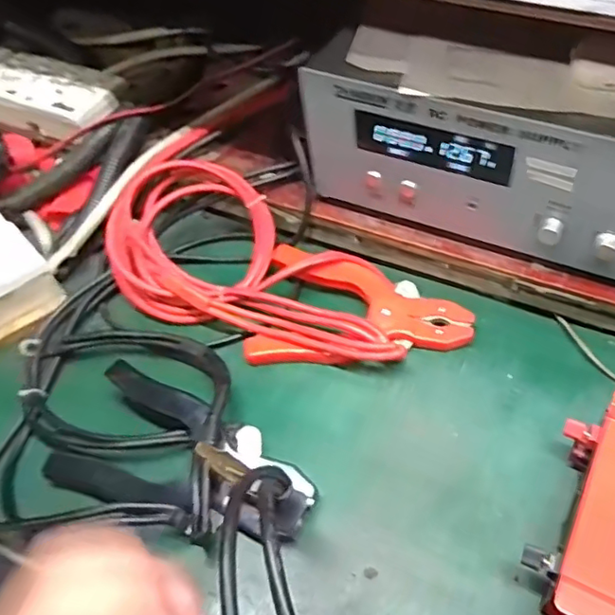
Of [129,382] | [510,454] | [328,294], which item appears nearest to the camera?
[510,454]

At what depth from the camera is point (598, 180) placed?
421 mm

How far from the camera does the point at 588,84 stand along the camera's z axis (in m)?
0.416

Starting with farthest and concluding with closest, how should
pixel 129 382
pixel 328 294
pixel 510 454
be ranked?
pixel 328 294 > pixel 129 382 > pixel 510 454

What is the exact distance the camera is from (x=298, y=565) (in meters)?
0.428

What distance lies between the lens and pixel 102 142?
2.260 feet

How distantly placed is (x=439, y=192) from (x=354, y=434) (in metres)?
0.227

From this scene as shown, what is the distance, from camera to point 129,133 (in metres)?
0.680

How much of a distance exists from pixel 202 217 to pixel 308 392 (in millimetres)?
275

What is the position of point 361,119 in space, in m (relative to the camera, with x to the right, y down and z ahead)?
(0.052, -0.164, 0.502)

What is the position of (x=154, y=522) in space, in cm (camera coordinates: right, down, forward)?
(-10.0, 14.9, 42.3)

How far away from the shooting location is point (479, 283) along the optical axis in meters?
0.552

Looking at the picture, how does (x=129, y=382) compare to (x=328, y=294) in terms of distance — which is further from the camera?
(x=328, y=294)

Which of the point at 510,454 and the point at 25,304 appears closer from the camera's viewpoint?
the point at 510,454

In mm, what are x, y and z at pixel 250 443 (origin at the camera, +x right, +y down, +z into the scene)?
(-39, 107, 469)

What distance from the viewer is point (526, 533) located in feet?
1.353

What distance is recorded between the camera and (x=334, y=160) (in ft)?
1.803

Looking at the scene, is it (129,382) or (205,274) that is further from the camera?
(205,274)

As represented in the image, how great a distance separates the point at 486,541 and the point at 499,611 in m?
0.047

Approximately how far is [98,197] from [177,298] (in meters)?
0.157

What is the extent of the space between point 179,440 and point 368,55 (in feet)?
1.150

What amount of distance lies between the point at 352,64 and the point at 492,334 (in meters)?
0.270

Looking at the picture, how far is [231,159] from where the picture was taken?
0.666m
